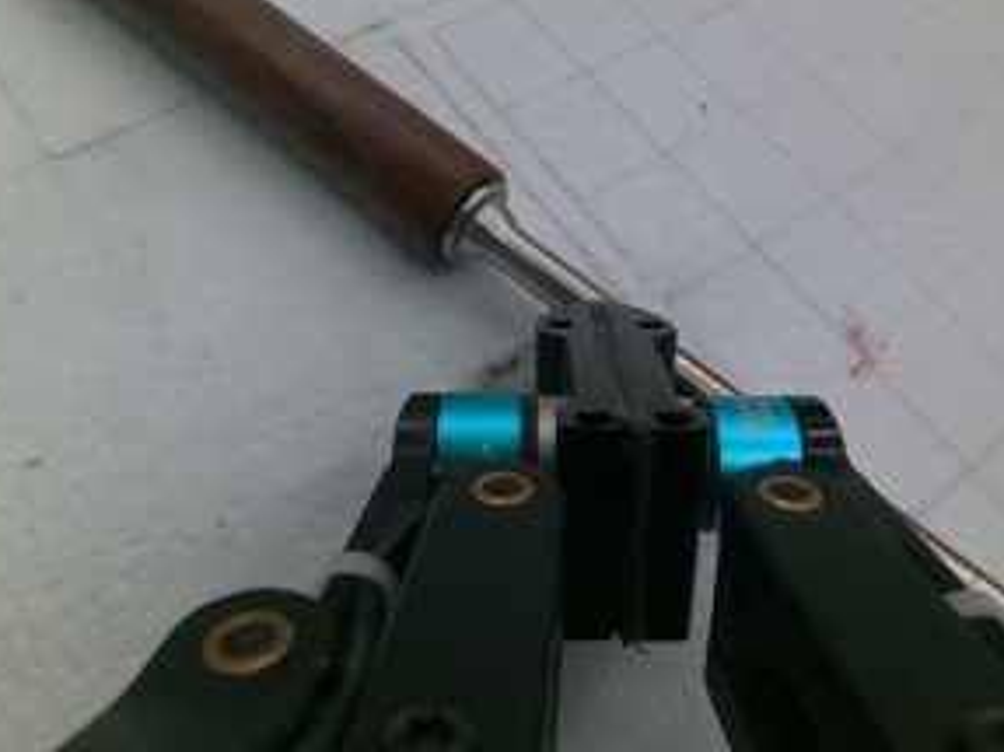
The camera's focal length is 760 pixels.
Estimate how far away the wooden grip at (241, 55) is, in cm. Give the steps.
Physical size ≈ 1.6 cm
Edges: (216, 89), (275, 11)
Size in the image = √((275 - 216)² + (89 - 11)²) = 98 px
Distance from the camera = focal length · physical size / size in the image = 760 · 1.6 / 98 = 12.4 cm
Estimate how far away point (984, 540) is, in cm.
10.7
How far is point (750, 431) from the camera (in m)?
0.079
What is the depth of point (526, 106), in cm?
13.8
